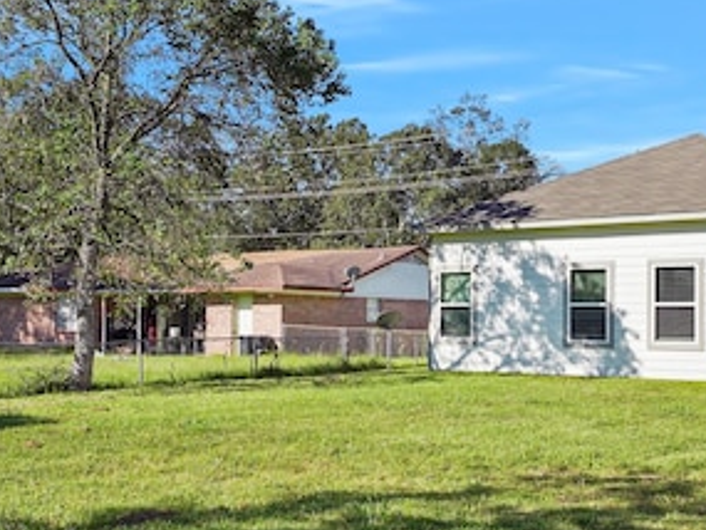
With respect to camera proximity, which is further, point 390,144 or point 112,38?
point 390,144

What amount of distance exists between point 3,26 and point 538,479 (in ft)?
43.1

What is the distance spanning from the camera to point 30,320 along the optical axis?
129 ft

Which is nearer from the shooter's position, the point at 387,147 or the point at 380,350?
the point at 380,350

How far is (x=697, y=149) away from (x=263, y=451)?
12.4 meters

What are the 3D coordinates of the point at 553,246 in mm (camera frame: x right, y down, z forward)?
(3731, -341, 17174)

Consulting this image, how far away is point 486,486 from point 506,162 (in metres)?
46.9

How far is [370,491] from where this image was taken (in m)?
6.23

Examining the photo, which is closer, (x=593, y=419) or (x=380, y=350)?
(x=593, y=419)

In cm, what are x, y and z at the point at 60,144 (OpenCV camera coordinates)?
(-465, -192, 1590)

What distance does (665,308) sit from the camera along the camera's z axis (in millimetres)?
15808

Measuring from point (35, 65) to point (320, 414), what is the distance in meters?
9.35

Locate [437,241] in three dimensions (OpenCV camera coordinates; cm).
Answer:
(172, -46, 1886)

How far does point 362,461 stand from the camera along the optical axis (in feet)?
24.5

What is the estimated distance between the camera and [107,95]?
55.2ft

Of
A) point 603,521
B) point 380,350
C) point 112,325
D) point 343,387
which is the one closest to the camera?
point 603,521

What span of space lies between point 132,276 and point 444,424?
8914mm

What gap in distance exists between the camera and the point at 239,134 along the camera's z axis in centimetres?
1774

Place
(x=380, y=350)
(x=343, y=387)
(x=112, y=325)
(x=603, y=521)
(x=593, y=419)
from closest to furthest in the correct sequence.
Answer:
(x=603, y=521)
(x=593, y=419)
(x=343, y=387)
(x=380, y=350)
(x=112, y=325)

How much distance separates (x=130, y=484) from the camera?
6729 millimetres

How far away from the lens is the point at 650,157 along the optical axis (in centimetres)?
1774

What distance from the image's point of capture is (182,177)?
1734cm

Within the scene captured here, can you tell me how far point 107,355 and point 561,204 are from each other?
1575 centimetres
